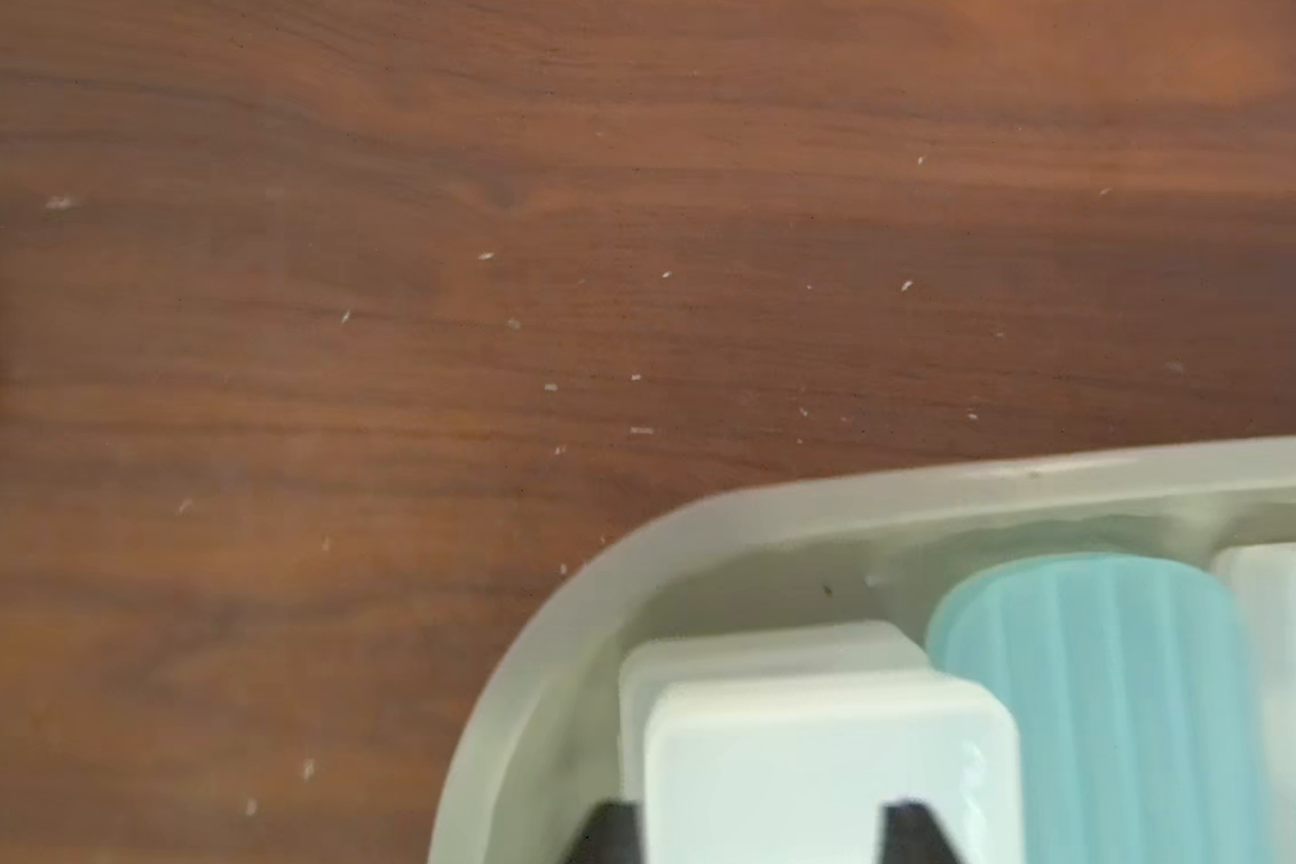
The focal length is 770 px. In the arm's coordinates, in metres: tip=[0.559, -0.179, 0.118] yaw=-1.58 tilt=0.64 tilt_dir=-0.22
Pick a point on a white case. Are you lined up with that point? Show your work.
White case: pixel (848, 744)
Where the gripper would land if lowered straight down: (721, 697)
Offset right in the picture ≈ 0.024 m
Offset up in the picture ≈ -0.009 m
Picture right, in the arm's axes = (cos(yaw), sin(yaw)) = (cos(-1.58), sin(-1.58)) = (-0.009, -1.000)
Picture up, in the arm's axes = (-sin(yaw), cos(yaw)) = (1.000, -0.009)
Move = offset right × picture right + offset up × picture up = 0.024 × (-0.009, -1.000) + (-0.009) × (1.000, -0.009) = (-0.009, -0.024) m
Target = tip + move = (0.559, -0.179) + (-0.009, -0.024) = (0.550, -0.203) m
Distance to move = √((-0.009)² + (-0.024)²) = 0.026 m
Lined up (within 0.02 m)? 0.026 ≥ 0.02, so no
